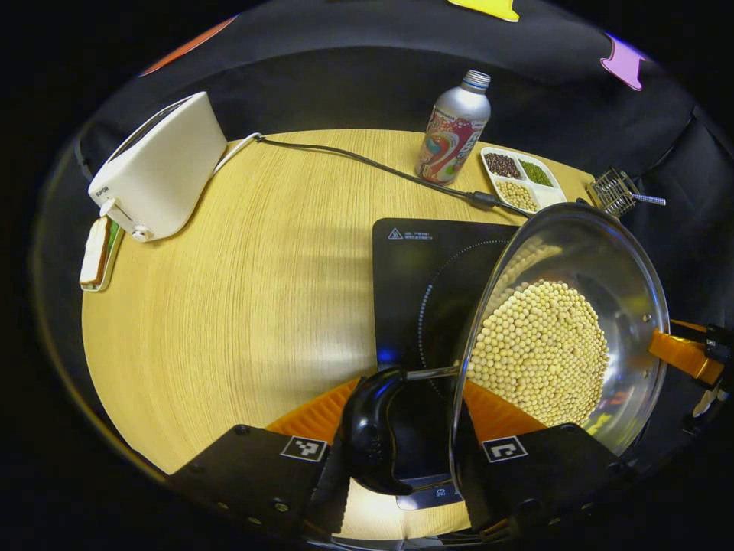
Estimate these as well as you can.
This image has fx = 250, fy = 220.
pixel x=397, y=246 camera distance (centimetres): 19.9
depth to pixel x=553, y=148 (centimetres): 32.8
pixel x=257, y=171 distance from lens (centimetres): 28.7
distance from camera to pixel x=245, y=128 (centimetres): 31.2
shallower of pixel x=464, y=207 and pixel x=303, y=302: pixel x=303, y=302
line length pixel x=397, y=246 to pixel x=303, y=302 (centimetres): 10.4
